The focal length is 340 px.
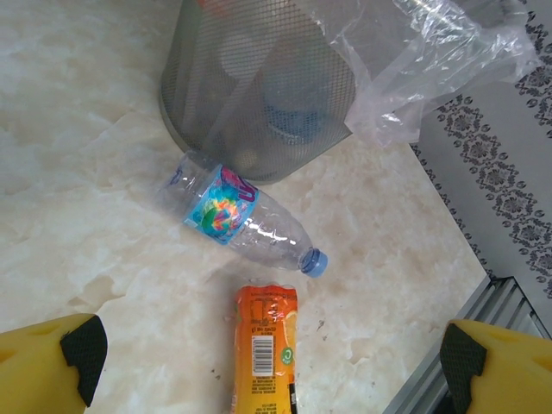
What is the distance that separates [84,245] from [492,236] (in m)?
0.708

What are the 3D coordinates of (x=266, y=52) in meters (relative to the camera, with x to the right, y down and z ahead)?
(-0.002, -0.117, 0.252)

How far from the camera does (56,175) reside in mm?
319

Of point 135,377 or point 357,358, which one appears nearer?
point 135,377

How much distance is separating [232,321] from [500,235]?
0.577m

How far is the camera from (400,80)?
214 millimetres

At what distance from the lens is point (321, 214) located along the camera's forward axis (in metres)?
0.471

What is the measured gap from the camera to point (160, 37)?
0.441 m

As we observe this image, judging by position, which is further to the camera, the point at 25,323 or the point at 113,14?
the point at 113,14

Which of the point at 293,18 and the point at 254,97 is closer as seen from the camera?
the point at 293,18

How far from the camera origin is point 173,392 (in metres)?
0.303

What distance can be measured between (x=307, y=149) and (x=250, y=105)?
0.080 metres

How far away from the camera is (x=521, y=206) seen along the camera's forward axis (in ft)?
2.009

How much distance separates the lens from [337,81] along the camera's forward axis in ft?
0.796

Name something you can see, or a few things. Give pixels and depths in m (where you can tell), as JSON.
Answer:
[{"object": "clear bag", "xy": [431, 60]}, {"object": "grey mesh bin wall", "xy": [251, 96]}, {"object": "orange-labelled bottle", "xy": [266, 349], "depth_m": 0.300}]

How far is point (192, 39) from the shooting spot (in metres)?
0.294

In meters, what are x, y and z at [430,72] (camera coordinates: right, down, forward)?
(0.100, -0.085, 0.209)

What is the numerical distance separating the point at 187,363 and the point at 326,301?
183 mm
